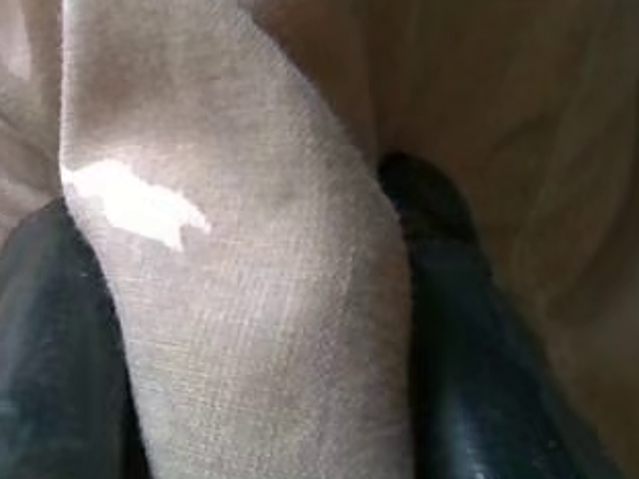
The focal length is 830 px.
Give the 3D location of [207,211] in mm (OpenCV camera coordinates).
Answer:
(-9, -2, 62)

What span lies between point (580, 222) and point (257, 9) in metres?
0.079

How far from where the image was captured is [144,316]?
61 millimetres

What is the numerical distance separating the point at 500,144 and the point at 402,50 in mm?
33

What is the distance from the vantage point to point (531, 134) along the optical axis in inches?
4.64

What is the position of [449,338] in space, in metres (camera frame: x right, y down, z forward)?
(0.009, 0.007, 0.063)

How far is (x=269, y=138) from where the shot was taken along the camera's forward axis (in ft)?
0.203

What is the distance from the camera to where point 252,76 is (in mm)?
63

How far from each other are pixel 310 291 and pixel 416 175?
28mm

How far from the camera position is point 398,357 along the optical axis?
6.1 centimetres

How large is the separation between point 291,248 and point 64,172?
21 millimetres

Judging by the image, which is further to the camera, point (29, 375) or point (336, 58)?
point (336, 58)

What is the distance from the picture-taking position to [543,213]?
0.124 meters

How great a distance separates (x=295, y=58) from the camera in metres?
0.071

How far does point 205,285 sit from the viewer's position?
0.197 ft

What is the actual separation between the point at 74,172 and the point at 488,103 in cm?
6.5

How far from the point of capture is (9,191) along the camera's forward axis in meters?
0.089

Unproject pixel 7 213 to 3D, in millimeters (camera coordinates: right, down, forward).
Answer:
(-35, -3, 89)

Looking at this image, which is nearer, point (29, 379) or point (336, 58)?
point (29, 379)

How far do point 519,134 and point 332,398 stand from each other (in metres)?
0.069
